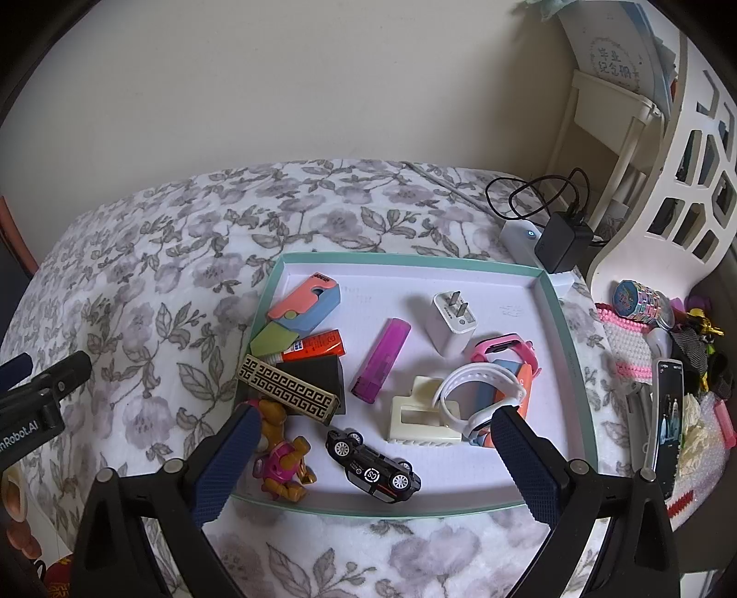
distance from camera to the pink watch	0.253 meters
camera depth of pixel (253, 314)	0.275 meters
the black charger depth from viewpoint	0.248 meters
patterned black-and-gold box in frame	yes
